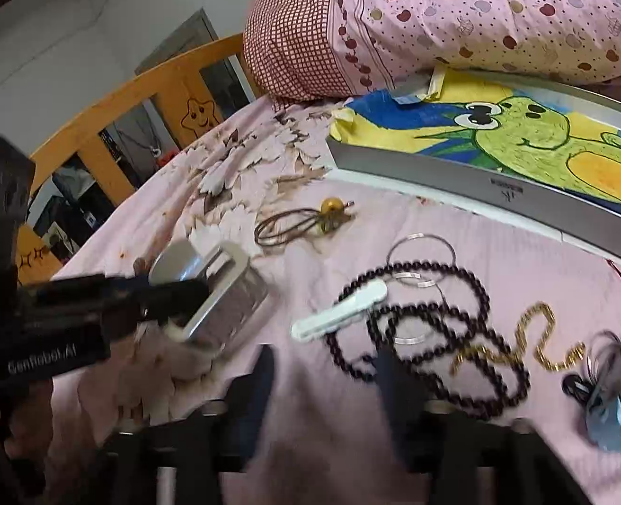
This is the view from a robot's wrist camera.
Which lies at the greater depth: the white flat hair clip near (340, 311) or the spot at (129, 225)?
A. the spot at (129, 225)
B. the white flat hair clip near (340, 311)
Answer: A.
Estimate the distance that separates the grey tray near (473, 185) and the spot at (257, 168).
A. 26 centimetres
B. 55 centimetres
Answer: A.
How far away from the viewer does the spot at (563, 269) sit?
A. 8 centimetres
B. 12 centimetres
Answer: B.
